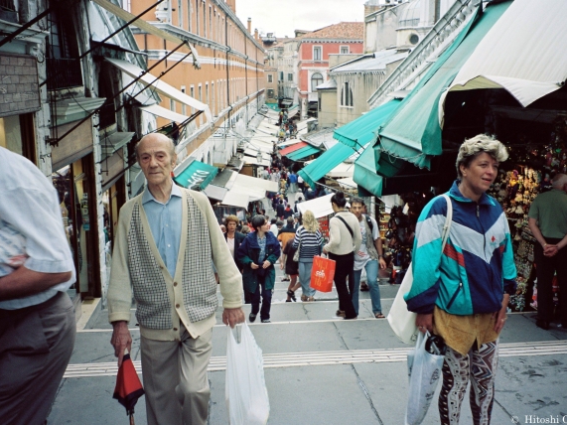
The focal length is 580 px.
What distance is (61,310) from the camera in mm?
2284

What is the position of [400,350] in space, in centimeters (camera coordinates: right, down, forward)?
(109, 128, 538)

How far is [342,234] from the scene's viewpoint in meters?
7.02

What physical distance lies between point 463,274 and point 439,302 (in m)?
0.21

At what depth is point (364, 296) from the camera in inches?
378

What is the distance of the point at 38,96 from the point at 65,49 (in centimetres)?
250

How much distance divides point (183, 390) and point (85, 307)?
5846mm

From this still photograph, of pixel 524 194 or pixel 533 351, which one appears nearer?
pixel 533 351

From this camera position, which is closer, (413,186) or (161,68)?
(413,186)

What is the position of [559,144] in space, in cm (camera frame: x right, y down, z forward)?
(308, -76, 644)

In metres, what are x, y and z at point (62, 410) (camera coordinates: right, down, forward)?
(-1.56, 1.39, 4.09)

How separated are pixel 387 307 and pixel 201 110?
6.05 metres

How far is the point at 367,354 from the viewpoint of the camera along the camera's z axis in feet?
17.1

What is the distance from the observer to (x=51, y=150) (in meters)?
7.05

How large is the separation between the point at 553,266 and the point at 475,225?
3.00m

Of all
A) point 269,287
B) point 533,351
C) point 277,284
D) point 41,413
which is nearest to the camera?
point 41,413

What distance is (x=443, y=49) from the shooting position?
43.5 feet

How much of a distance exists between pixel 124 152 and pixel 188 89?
10022mm

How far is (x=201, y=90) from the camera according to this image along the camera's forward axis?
25739 mm

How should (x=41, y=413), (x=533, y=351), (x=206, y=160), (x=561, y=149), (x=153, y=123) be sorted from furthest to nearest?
(x=206, y=160)
(x=153, y=123)
(x=561, y=149)
(x=533, y=351)
(x=41, y=413)

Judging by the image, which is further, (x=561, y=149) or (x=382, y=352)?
(x=561, y=149)

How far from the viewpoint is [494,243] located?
334cm

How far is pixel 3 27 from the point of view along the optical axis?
217 inches
